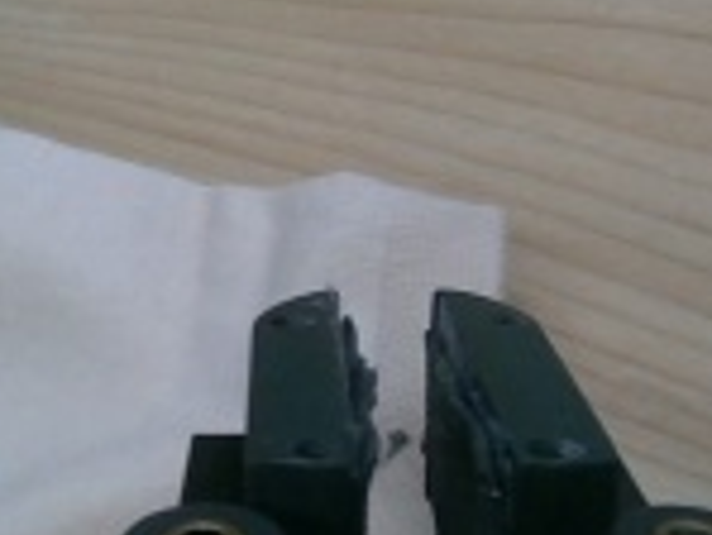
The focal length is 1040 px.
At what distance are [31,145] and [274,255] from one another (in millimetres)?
57

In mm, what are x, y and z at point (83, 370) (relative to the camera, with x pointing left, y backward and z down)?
(43, -160, 16)

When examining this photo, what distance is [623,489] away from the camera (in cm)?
7.7

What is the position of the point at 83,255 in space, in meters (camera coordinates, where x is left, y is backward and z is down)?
(0.045, -0.168, -0.002)

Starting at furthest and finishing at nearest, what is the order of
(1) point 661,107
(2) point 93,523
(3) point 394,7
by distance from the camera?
1. (3) point 394,7
2. (1) point 661,107
3. (2) point 93,523

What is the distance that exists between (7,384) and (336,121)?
0.253ft

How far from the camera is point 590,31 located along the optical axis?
196 millimetres

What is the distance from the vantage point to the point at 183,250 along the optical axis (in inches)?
6.53

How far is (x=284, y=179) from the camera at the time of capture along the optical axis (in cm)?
19.0

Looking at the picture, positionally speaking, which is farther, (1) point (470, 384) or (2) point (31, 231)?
(2) point (31, 231)

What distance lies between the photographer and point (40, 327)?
0.165 meters

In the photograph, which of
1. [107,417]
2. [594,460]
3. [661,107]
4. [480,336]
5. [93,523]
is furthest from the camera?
[661,107]

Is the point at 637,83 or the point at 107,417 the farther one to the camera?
the point at 637,83

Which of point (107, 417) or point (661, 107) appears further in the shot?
point (661, 107)

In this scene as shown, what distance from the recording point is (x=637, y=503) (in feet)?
0.259

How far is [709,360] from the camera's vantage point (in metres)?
0.146

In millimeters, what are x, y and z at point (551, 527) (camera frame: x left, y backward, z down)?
(-14, -75, 19)

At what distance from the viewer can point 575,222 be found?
0.168m

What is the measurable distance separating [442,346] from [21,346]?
3.63 inches

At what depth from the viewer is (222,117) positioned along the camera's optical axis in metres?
0.205

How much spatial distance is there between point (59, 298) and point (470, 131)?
0.251 ft

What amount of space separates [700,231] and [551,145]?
0.100 feet

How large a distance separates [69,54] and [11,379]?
0.313ft
